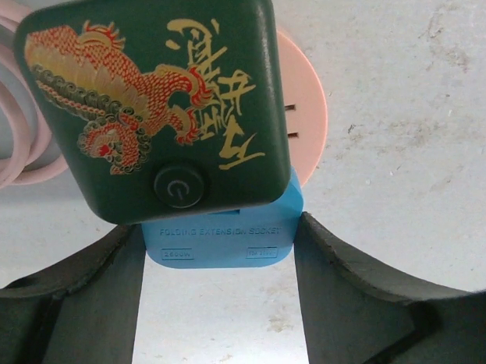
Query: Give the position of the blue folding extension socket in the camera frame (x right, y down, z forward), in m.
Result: (0.005, 0.025, 0.139)
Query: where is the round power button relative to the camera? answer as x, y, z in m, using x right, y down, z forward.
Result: (-0.013, 0.002, 0.085)
